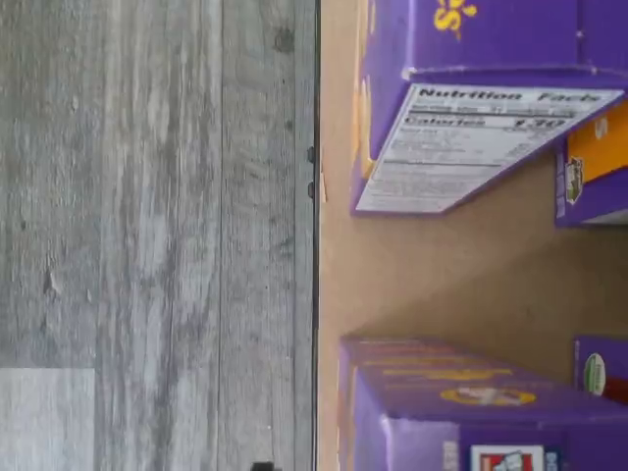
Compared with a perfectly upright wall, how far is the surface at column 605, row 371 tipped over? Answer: ~2°
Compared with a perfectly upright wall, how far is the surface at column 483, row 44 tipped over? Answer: ~87°
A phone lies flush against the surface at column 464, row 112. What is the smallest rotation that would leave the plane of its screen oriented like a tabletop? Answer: ~89°
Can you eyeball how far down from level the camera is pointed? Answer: ~84°
